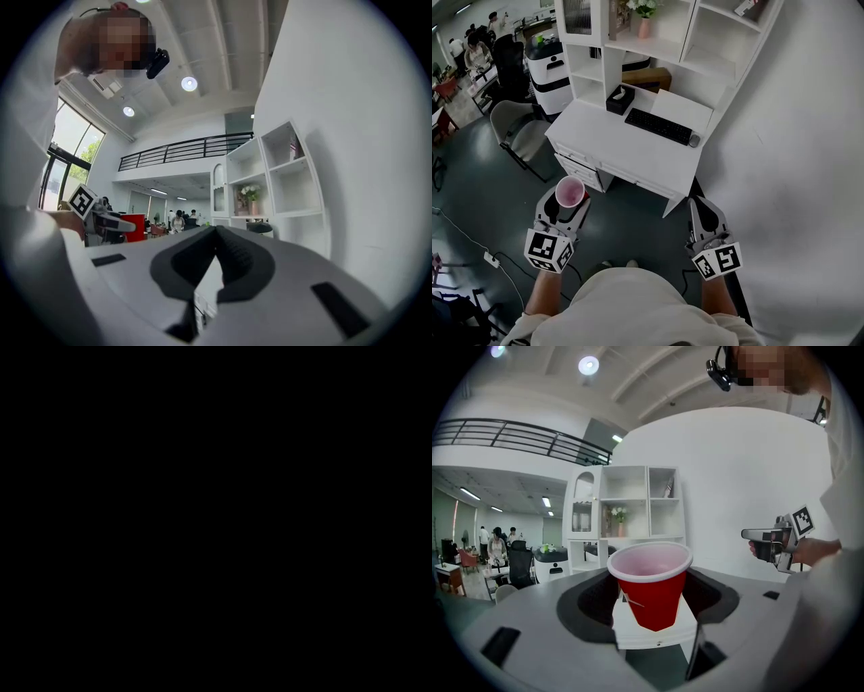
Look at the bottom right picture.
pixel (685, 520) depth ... 1.01 meters.
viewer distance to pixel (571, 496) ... 0.76 meters.
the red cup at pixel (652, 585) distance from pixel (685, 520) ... 1.01 meters.
